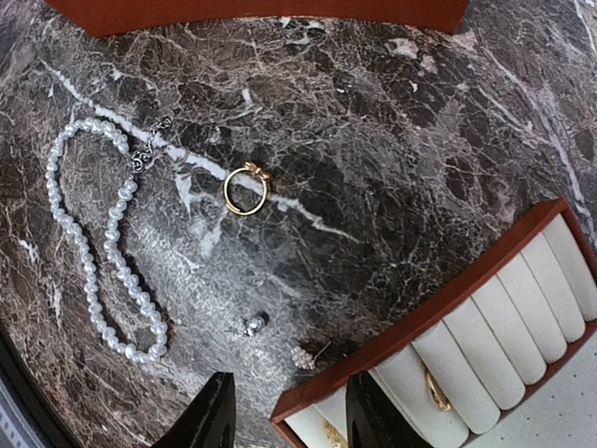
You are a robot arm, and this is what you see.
farther from lens, the spot at pixel column 439, row 79 or the spot at pixel column 122, row 57 ... The spot at pixel column 122, row 57.
range the spot at pixel column 439, row 79 to the spot at pixel column 75, row 262 ... 22.7 cm.
true distance the spot at pixel column 122, row 57 to the spot at pixel column 326, row 57 ... 13.0 cm.
depth at the spot at pixel column 75, row 262 ... 16.5 cm.
camera depth of the spot at pixel column 536, row 411 ... 9.5 cm.
the spot at pixel column 228, row 198 / the spot at pixel column 536, row 411 distance ... 17.5 cm.
range to the spot at pixel column 228, row 198 ... 14.6 cm.
